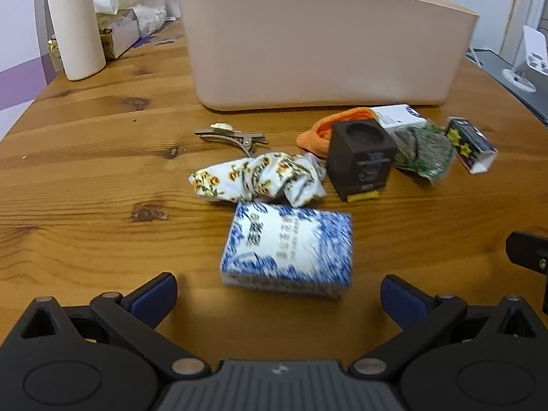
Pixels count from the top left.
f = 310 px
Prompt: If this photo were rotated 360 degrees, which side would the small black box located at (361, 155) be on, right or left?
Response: Right.

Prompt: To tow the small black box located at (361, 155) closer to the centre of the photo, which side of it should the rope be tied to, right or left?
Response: Left.

